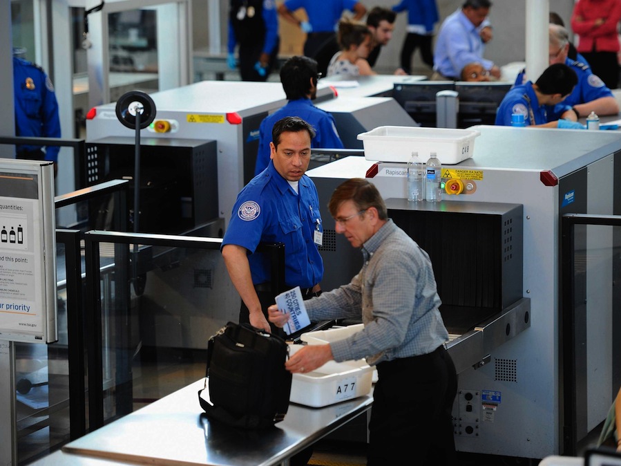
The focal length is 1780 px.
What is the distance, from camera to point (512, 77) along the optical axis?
19.9 meters

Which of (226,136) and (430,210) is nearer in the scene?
(430,210)

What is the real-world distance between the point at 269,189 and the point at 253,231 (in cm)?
30

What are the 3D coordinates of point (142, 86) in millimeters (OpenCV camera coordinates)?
(-1850, -1610, 19573)

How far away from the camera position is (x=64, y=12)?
14.4 m

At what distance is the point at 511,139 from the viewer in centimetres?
910

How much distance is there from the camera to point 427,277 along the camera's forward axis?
233 inches

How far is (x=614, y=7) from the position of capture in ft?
65.0

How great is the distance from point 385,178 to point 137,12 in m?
14.9

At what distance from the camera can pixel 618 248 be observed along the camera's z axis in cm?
867

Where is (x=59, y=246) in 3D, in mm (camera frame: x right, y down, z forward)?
(-1144, 61, 8101)

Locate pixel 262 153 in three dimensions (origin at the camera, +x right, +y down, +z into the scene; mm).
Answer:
(-276, -458, 10279)

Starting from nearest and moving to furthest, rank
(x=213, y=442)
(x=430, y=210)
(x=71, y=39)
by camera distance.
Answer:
(x=213, y=442)
(x=430, y=210)
(x=71, y=39)

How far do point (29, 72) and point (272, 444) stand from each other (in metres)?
7.88

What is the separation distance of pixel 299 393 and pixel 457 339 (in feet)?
3.48

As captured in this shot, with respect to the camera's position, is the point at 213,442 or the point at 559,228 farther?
the point at 559,228

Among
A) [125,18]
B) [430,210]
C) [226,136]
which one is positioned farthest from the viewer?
[125,18]

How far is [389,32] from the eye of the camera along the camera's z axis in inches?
732

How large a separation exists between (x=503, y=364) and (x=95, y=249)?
1.92m

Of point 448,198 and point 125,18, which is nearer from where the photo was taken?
point 448,198

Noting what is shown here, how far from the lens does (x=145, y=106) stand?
981 cm

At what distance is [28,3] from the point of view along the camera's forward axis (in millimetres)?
15037

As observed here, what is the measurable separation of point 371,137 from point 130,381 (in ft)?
6.33
